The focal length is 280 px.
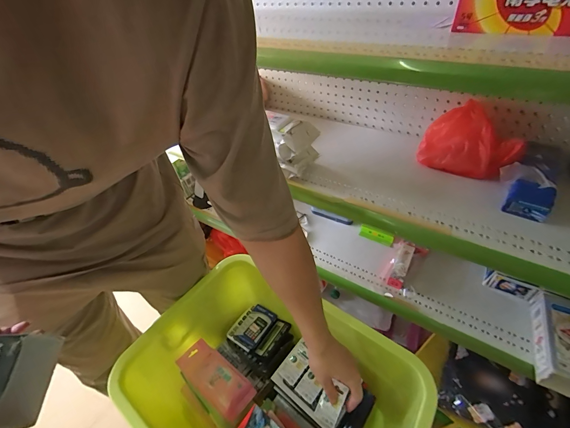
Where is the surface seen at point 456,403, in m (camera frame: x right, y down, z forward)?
(0.466, 0.515, 0.765)

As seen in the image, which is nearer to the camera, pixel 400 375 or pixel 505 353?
pixel 400 375

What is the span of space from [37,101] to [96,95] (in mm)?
36

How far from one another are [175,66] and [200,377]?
0.646m

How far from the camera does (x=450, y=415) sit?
2.593 feet

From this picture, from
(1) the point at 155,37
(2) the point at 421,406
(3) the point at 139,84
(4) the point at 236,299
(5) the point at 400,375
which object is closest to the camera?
(1) the point at 155,37

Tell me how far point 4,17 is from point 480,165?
0.743 m

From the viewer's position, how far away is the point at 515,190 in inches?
21.27

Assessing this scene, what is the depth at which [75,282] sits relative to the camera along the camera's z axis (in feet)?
1.577

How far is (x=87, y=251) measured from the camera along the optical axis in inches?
18.41

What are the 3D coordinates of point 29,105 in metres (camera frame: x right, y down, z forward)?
(-0.177, -0.075, 0.194)

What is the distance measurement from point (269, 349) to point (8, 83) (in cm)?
67.1

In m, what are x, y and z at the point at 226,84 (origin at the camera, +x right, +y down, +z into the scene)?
(-0.046, -0.101, 0.220)

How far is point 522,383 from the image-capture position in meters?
0.757

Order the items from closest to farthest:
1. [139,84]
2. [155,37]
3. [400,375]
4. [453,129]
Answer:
[155,37] < [139,84] < [400,375] < [453,129]

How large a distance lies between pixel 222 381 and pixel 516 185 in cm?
73.9

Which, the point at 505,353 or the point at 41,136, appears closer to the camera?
the point at 41,136

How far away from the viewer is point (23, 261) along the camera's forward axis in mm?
428

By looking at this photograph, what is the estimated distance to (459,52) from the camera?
37.1 centimetres

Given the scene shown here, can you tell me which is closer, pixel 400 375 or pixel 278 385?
pixel 400 375

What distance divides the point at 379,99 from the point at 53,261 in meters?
0.822

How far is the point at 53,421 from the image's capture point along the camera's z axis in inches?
39.71

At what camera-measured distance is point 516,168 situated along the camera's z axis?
54.9cm
